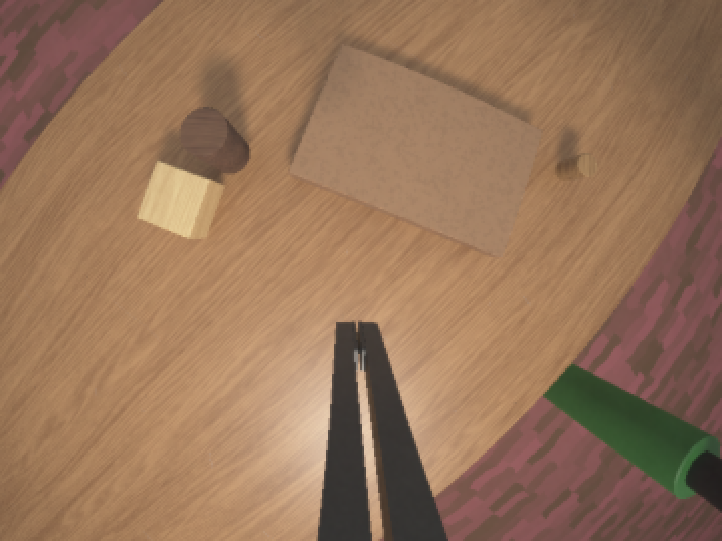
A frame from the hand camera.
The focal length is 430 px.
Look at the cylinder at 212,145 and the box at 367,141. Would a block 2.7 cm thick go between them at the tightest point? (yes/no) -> Yes.
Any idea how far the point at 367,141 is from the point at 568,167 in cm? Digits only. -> 18.2
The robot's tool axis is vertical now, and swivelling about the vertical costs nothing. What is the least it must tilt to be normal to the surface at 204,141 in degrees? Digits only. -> 1
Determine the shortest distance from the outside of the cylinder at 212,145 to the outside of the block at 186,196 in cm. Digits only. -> 1.1
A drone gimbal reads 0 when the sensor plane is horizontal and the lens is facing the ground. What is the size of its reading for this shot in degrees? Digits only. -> 6
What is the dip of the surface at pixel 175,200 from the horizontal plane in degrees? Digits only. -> 0
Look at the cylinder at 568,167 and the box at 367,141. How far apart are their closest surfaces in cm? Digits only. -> 3.5
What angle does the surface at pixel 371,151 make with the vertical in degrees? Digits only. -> 90
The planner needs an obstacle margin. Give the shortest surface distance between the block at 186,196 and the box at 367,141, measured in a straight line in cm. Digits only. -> 5.7
